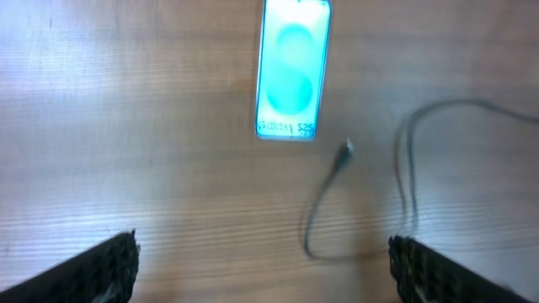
Question: Robot, how far up or down in your own frame do you need to shift to line up with the phone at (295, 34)?
a) up 57 mm b) down 57 mm
Answer: a)

Question: Looking down from my wrist, is the phone off to my left?
a) No b) Yes
Answer: a)

Question: How far back from the lens is the phone?
a) 142 mm b) 287 mm
Answer: b)

